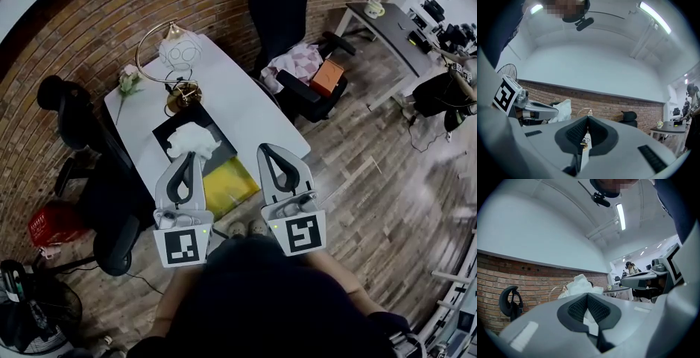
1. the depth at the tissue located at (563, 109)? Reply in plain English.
Seen from the camera, the tissue located at (563, 109) lies at a depth of 17.3 cm.
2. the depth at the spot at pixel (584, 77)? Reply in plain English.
Seen from the camera, the spot at pixel (584, 77) lies at a depth of 88.2 cm.
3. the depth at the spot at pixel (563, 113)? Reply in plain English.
Seen from the camera, the spot at pixel (563, 113) lies at a depth of 15.9 cm.
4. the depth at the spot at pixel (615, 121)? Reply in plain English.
Seen from the camera, the spot at pixel (615, 121) lies at a depth of 78.7 cm.
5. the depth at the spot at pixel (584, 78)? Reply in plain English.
Seen from the camera, the spot at pixel (584, 78) lies at a depth of 88.1 cm.
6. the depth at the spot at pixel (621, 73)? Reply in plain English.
Seen from the camera, the spot at pixel (621, 73) lies at a depth of 97.6 cm.
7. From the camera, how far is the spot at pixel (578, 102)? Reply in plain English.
From the look of it, the spot at pixel (578, 102) is 87.0 cm from the camera.
